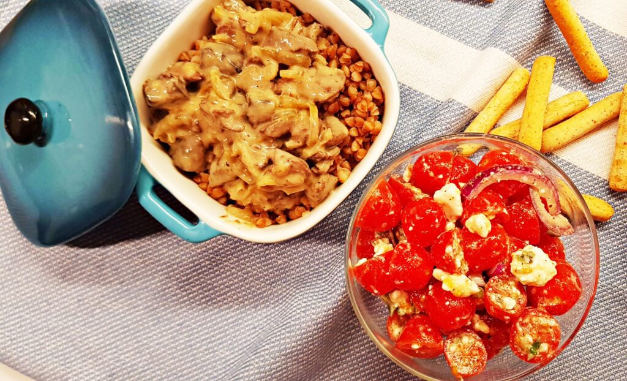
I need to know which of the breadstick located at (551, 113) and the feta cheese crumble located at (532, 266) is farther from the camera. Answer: breadstick
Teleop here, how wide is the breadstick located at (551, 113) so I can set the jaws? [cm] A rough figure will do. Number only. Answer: 1
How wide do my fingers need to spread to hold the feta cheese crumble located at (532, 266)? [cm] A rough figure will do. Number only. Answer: 2
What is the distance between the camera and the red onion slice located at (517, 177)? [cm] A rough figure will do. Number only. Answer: 33
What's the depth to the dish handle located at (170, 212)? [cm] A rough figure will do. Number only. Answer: 36
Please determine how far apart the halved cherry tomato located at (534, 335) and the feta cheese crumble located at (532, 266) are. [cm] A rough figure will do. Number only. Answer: 3
